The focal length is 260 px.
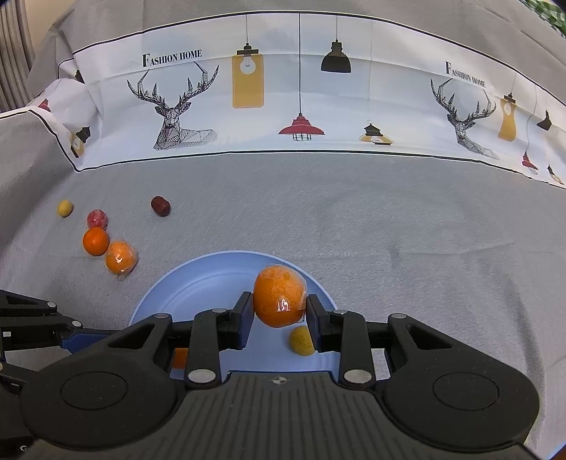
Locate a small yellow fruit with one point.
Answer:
[65, 208]

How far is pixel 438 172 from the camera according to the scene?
0.380 metres

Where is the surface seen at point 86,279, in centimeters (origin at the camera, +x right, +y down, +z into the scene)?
(-24.2, 5.2, 25.9)

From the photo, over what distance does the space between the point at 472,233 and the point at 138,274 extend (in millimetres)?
433

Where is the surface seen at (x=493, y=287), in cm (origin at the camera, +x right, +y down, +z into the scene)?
(26.0, 6.2, 24.2)

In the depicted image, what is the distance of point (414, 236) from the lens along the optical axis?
0.976 ft

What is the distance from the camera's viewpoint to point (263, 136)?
438 millimetres

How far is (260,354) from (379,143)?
38.8cm

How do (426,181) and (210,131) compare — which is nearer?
(426,181)

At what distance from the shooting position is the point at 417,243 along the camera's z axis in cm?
29.2

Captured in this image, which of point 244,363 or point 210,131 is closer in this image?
point 244,363

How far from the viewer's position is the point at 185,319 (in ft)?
0.764

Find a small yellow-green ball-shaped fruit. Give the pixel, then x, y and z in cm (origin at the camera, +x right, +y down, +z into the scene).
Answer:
[301,340], at (1.7, 8.6, 20.7)

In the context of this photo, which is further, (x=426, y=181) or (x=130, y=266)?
(x=426, y=181)

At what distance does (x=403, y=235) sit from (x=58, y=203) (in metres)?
0.550

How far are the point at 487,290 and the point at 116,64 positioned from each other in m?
0.728

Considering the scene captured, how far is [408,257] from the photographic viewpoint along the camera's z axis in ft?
0.916

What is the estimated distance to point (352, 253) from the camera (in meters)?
0.285

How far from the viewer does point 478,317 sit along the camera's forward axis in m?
0.222
